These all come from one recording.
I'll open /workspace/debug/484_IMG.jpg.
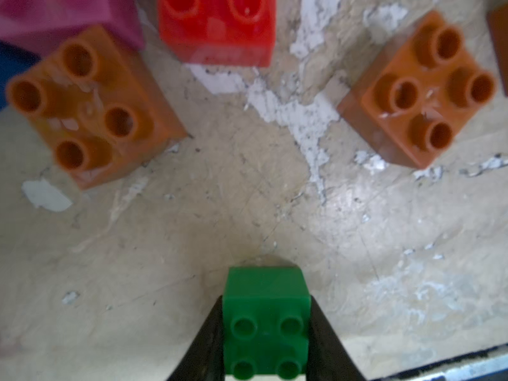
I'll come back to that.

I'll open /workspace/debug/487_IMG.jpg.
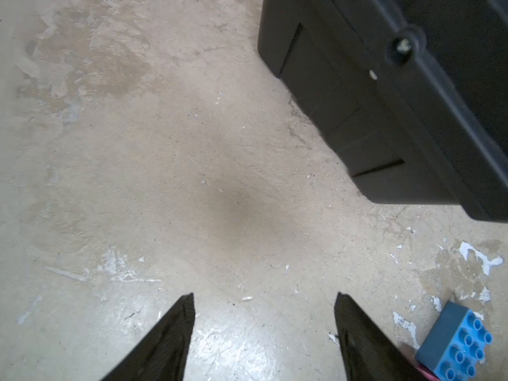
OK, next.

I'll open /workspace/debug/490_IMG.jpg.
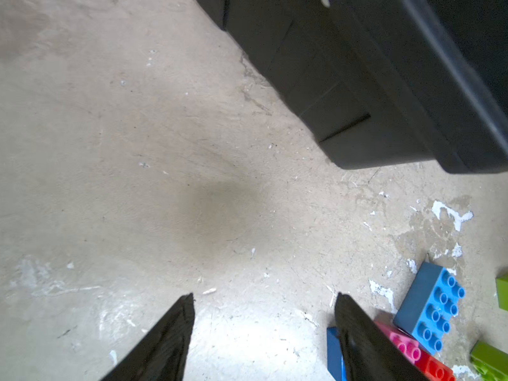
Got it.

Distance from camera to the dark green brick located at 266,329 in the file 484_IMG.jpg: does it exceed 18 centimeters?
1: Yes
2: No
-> 2
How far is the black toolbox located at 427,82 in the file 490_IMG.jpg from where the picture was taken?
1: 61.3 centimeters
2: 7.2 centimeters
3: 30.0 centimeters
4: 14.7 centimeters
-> 2
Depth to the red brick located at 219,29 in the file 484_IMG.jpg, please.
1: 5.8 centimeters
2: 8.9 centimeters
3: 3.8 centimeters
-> 1
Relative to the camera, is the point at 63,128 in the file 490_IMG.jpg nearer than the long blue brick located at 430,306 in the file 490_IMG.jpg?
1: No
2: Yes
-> 2
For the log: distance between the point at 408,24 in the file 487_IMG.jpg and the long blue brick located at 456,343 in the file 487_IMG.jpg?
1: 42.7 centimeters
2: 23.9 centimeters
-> 2
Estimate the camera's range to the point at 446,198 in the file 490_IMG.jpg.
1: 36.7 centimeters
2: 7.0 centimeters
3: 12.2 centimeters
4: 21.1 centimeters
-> 4
